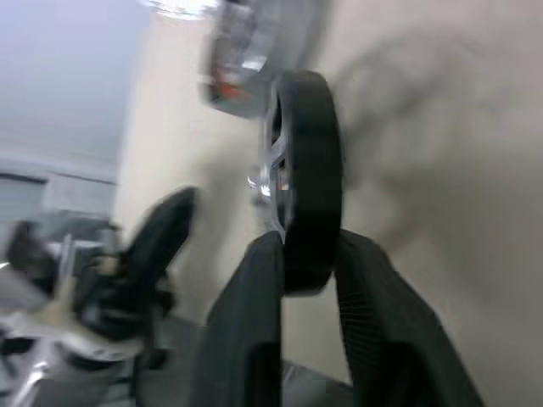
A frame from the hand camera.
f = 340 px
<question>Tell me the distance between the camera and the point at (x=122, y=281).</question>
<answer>It's roughly 20.4 cm from the lens.</answer>
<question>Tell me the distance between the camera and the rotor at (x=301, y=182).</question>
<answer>It's roughly 8.3 cm from the lens.</answer>
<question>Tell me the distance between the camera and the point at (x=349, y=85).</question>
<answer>It's roughly 13.9 cm from the lens.</answer>
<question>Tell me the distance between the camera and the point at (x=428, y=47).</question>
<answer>It's roughly 11.0 cm from the lens.</answer>
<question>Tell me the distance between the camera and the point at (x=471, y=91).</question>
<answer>It's roughly 9.7 cm from the lens.</answer>
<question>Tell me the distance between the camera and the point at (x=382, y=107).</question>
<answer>It's roughly 12.3 cm from the lens.</answer>
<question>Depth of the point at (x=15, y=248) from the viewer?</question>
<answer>About 19.4 cm from the camera.</answer>
